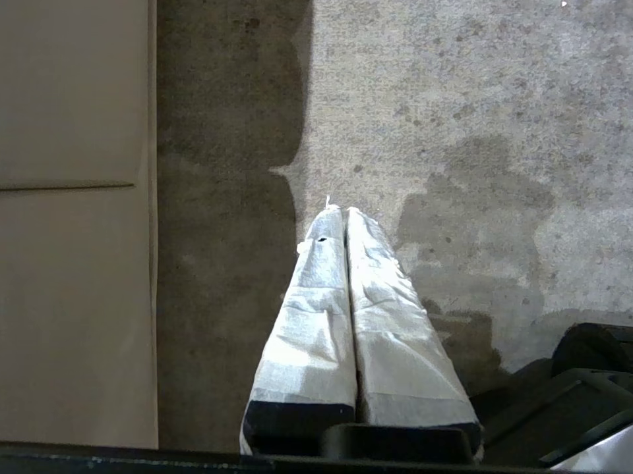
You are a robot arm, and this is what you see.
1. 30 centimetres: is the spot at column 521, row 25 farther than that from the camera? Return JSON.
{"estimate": true}
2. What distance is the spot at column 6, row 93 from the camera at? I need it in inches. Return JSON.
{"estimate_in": 7}
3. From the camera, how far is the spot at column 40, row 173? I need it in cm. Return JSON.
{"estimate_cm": 21}
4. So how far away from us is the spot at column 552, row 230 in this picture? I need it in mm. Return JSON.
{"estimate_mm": 523}
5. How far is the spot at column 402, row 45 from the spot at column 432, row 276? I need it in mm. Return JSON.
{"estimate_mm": 275}
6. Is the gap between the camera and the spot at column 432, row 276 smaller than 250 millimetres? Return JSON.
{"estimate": false}
